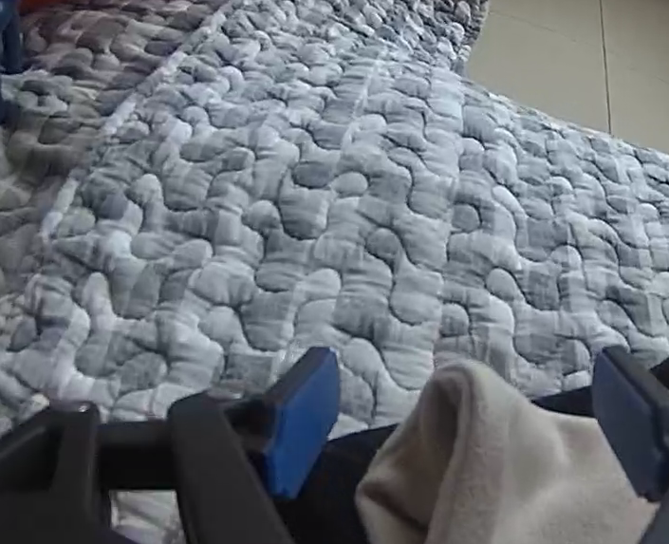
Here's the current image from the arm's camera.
Input: How much farther from the camera is the spot at (573,369) than the spot at (88,452), in centimetres?
Output: The front-to-back separation from the spot at (88,452) back to the spot at (573,369) is 15.0 cm.
Input: Report the point-to-point distance between the spot at (88,452) and the spot at (456,32). Answer in centimetres.
Output: Between the spot at (88,452) and the spot at (456,32), the distance is 52.1 cm.
Input: In the actual world, the spot at (609,268) is how far from the spot at (602,276), in centimetres?
Output: The Euclidean distance from the spot at (609,268) to the spot at (602,276) measures 0.7 cm.
Input: Taking depth into account, what's the distance between the spot at (573,369) and the spot at (436,329), in centimetres?
Output: The real-world distance between the spot at (573,369) and the spot at (436,329) is approximately 5.1 cm.
